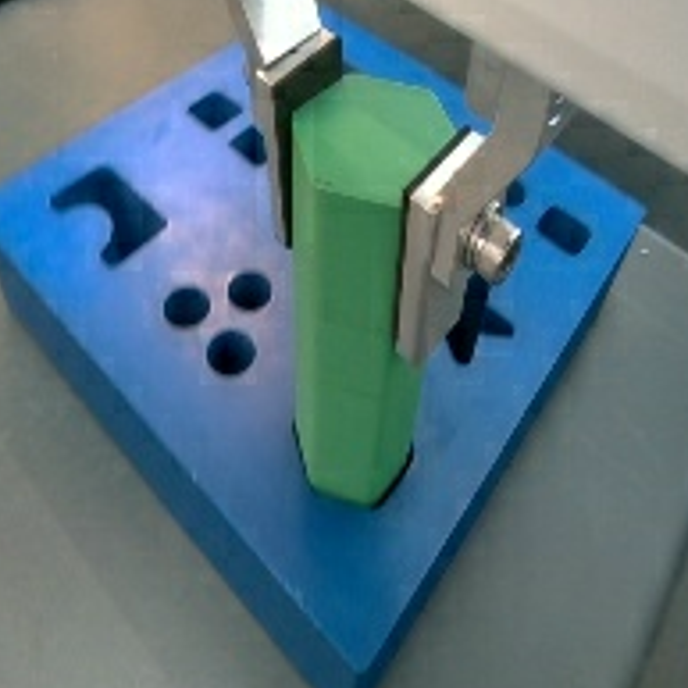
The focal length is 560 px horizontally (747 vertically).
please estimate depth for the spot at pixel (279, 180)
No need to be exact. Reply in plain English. The camera is separated from the spot at pixel (279, 180) by 14 centimeters.
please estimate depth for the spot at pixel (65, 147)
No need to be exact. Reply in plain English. The camera is separated from the spot at pixel (65, 147) by 27 centimeters.
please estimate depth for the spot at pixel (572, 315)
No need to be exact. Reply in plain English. The camera is separated from the spot at pixel (572, 315) by 24 centimeters.
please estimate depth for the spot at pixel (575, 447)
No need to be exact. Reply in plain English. The camera is separated from the spot at pixel (575, 447) by 27 centimeters.
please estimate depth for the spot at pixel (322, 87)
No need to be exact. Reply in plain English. The camera is separated from the spot at pixel (322, 87) by 14 centimeters.
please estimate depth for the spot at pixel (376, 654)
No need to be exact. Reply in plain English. The camera is separated from the spot at pixel (376, 654) by 16 centimeters.
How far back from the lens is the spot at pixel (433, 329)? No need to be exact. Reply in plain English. The distance between the lens and the spot at pixel (433, 329) is 13 centimeters.
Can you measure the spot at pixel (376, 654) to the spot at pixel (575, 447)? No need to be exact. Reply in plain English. Taking depth into account, the spot at pixel (376, 654) and the spot at pixel (575, 447) are 15 centimeters apart.
